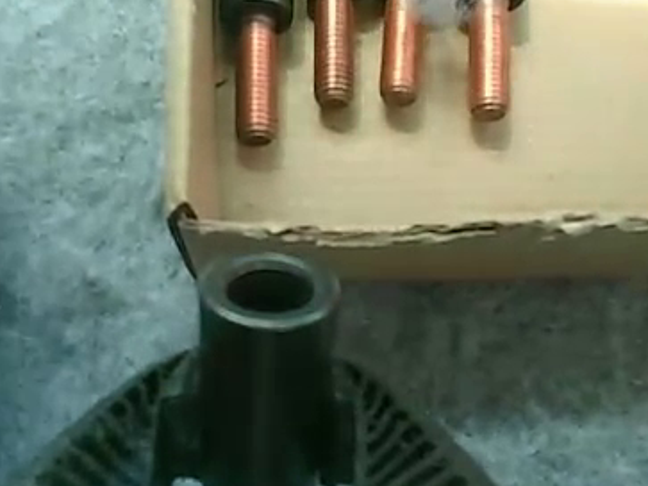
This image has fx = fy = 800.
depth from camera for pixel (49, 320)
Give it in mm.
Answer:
177 millimetres.
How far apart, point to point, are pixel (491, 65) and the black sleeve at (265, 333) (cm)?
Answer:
11 centimetres.
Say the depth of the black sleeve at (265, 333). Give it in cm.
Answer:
10 centimetres.
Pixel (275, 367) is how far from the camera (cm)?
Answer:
10 centimetres.
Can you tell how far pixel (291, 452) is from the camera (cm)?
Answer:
11 centimetres.
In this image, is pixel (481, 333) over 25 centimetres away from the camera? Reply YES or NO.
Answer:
NO.
